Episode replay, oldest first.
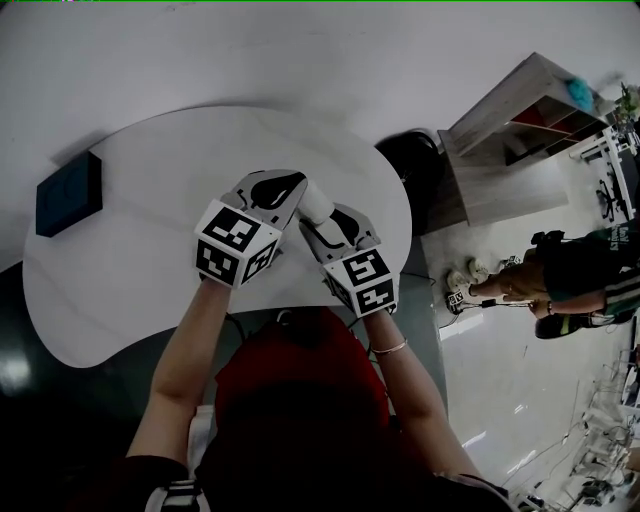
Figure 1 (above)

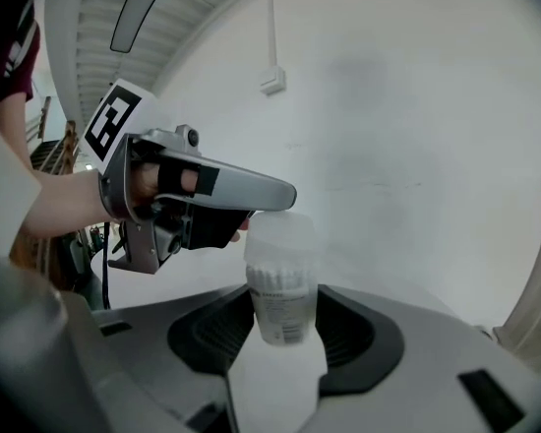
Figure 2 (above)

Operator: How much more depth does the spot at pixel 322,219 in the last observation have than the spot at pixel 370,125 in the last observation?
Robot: around 0.145 m
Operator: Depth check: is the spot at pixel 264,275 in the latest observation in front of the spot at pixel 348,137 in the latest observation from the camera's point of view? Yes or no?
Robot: yes
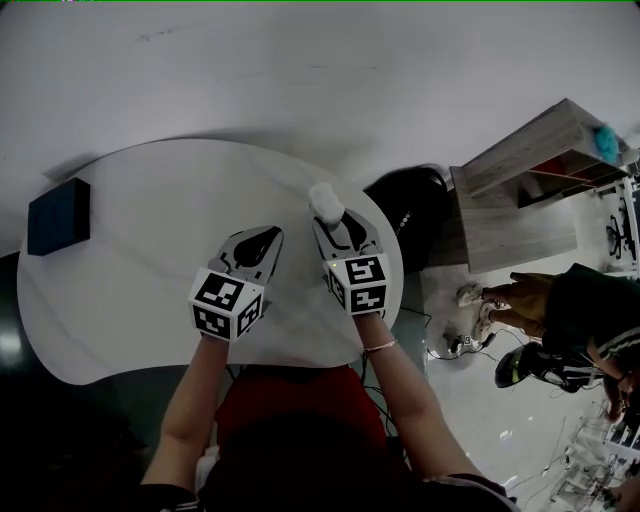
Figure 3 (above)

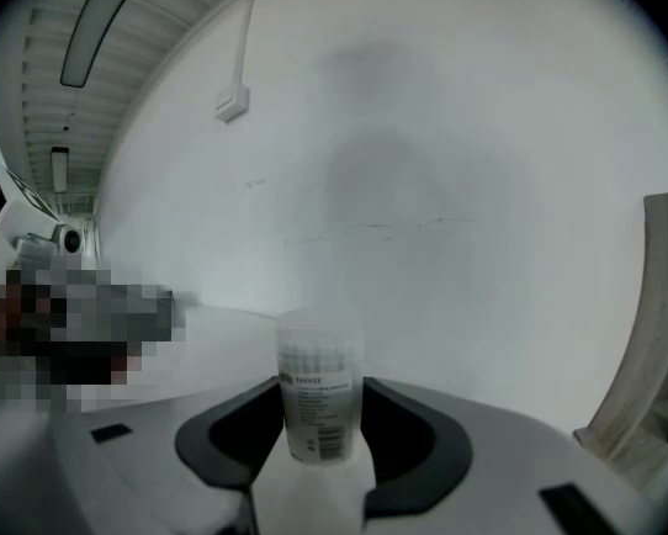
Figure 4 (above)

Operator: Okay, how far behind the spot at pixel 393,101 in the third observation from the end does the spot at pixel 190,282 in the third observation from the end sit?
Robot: around 0.606 m
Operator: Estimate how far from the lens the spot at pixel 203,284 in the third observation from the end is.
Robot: around 0.792 m
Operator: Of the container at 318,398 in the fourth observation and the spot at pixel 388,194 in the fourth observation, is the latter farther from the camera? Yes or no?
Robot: yes
